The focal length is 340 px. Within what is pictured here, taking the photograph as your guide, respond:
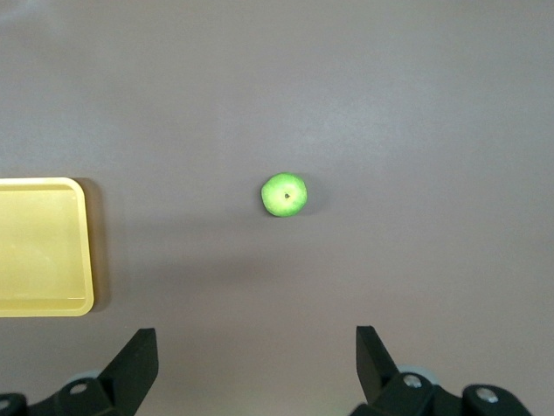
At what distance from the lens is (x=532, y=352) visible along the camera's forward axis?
0.642 m

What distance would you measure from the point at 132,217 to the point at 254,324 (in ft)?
1.026

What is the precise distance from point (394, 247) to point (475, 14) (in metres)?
0.424

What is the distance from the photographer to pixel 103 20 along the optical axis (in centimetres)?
59.7

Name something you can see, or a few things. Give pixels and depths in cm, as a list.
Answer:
- apple (285, 195): 55.8 cm

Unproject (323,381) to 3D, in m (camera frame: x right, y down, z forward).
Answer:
(0.093, 0.346, 0.668)

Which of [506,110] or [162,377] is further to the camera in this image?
[162,377]

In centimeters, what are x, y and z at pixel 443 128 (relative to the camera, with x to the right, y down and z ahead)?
(29.6, -14.0, 59.6)

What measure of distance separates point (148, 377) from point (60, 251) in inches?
24.82

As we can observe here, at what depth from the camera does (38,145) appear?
0.630 meters

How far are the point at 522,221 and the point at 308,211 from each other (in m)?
0.391

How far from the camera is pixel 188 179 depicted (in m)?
0.627

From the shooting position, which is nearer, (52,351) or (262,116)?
(262,116)

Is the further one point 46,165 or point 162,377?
point 162,377

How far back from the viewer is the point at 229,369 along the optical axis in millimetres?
673

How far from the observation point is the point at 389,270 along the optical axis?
633 mm

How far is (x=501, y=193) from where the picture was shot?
60.6 centimetres

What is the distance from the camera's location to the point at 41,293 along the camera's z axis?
0.665m
